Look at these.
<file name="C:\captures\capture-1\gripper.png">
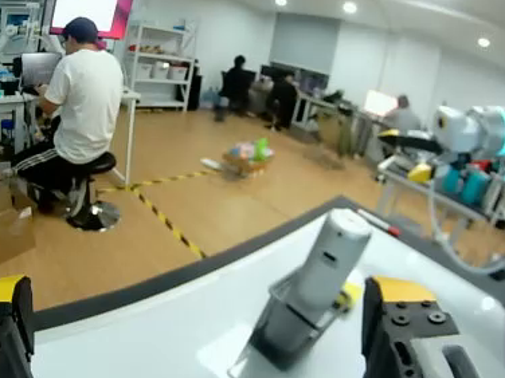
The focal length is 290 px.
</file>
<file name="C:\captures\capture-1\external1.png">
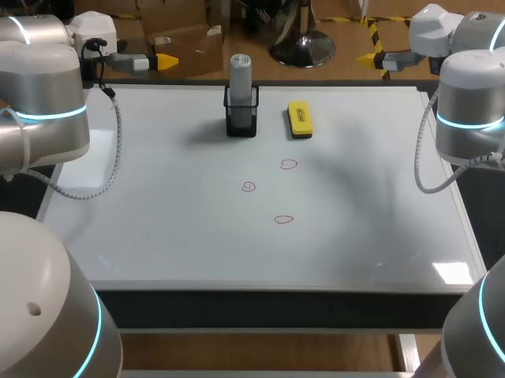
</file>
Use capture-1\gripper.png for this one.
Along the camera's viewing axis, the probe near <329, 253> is 0.25 m out.
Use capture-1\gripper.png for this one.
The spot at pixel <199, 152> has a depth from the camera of 3.18 m.
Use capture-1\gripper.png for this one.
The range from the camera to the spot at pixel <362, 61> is 4.50 m.
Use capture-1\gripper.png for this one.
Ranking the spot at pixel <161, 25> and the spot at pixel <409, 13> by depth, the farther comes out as the spot at pixel <161, 25>.
